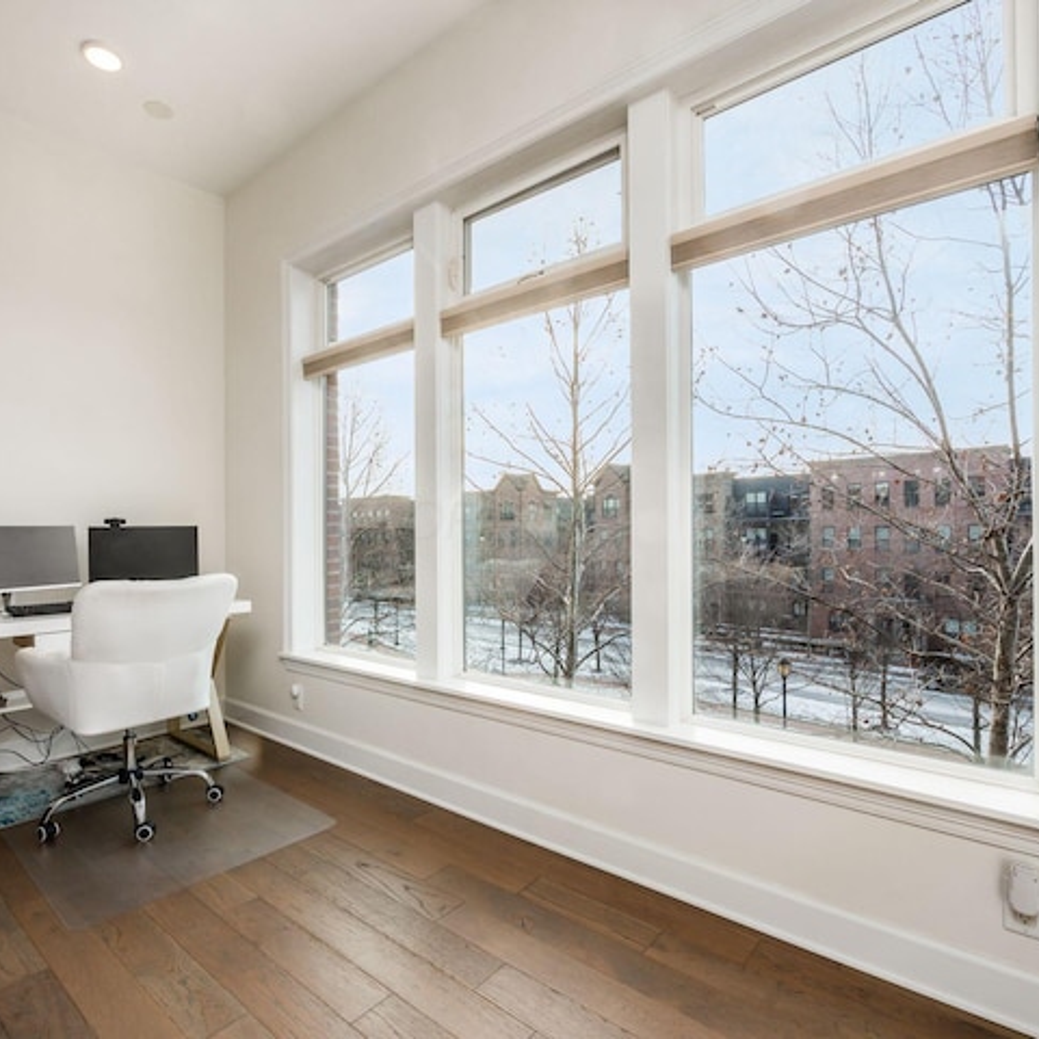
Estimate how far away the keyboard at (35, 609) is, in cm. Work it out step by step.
Endpoints: (5, 611), (72, 607)
Actual size ≈ 29.0 cm
Size in the image = √((72 − 5)² + (611 − 607)²) = 67 px
Focal length ≈ 660 px
Depth = focal length × actual size / size in the image = 660 × 29.0 / 67 = 285.7 cm
